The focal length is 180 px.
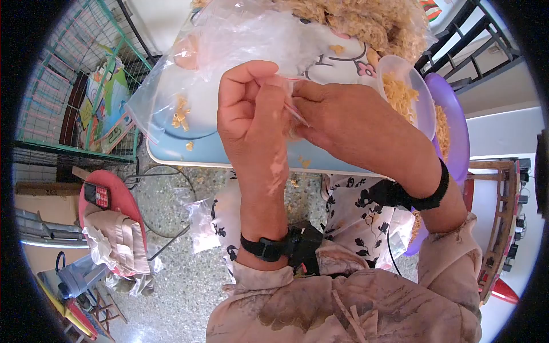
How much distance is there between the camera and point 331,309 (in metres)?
0.163

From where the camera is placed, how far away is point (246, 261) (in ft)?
0.724

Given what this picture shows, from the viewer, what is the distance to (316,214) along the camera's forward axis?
0.841 meters

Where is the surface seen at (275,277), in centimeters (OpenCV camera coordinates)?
(-0.9, 15.7, 22.7)

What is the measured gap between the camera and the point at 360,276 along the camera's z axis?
247 millimetres

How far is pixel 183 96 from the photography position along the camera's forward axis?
0.795 feet

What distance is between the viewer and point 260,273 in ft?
0.720

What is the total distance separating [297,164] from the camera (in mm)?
288

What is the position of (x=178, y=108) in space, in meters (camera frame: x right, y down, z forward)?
(-0.167, -0.102, 0.237)

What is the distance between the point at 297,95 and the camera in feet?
0.571

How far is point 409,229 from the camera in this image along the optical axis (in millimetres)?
503
